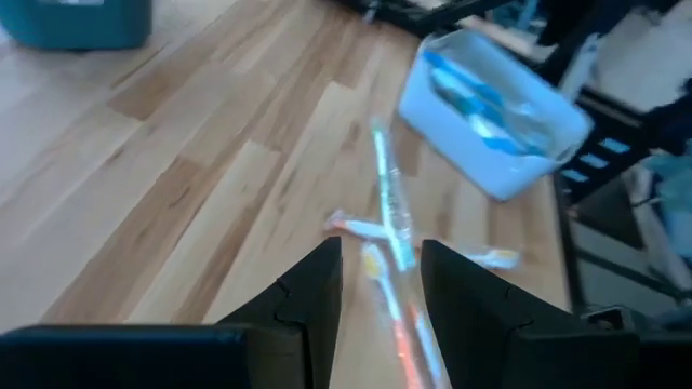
[request] Report the depth value at the spot at (597,101).
A: 0.384 meters
B: 0.976 meters
C: 0.612 meters
D: 0.241 meters
[reply] C
[request] Report the depth value at the spot at (349,147).
A: 0.387 meters
B: 0.667 meters
[reply] A
[request] Report the depth value at the spot at (635,191).
A: 1.527 meters
B: 2.392 meters
[reply] B
